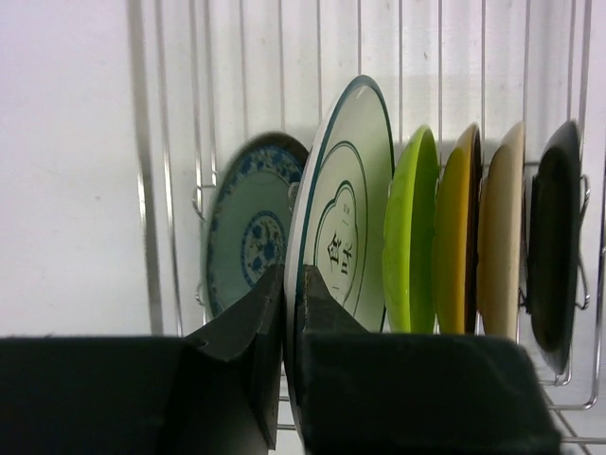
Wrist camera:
**How long is it, the dark plate at pixel x=556, y=184? Tell me briefly.**
That's around 13.0 centimeters.

**Between the blue plate at pixel x=247, y=227 and the dark plate at pixel x=556, y=184, what's the distance? Tell me briefly.**
They're about 16.9 centimeters apart.

